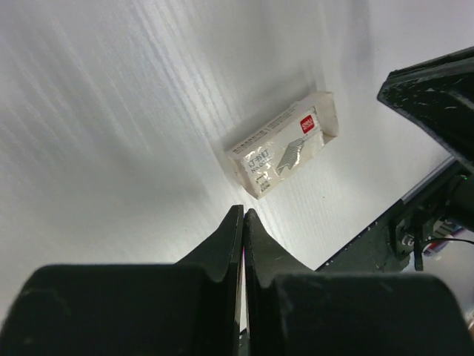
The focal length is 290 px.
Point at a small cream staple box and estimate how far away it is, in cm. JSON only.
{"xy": [272, 153], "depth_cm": 15.8}
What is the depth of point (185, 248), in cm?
17.5
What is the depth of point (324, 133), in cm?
17.9
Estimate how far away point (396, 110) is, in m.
0.161
